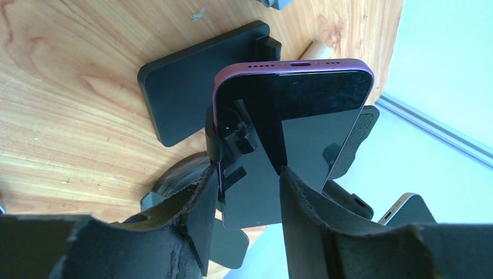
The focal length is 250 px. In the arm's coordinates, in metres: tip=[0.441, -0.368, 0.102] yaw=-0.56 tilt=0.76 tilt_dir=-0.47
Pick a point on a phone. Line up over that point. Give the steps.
Phone: pixel (288, 104)
Going straight down, the gripper lands at: (248, 171)
Offset right in the image: about 0.017 m
Offset up in the image: about 0.046 m
Image right, in the arm's axes = (cos(yaw), sin(yaw)) = (cos(-0.56), sin(-0.56)) = (0.847, -0.531)
Image up, in the arm's axes = (-sin(yaw), cos(yaw)) = (0.531, 0.847)
Move = offset right * image right + offset up * image up = 0.017 * (0.847, -0.531) + 0.046 * (0.531, 0.847) = (0.039, 0.030) m
Goal = tip + move = (0.441, -0.368) + (0.039, 0.030) = (0.480, -0.338) m
Length of the move = sqrt(0.039^2 + 0.030^2) = 0.049 m
Already lined up (within 0.02 m)? 0.049 >= 0.02, so no
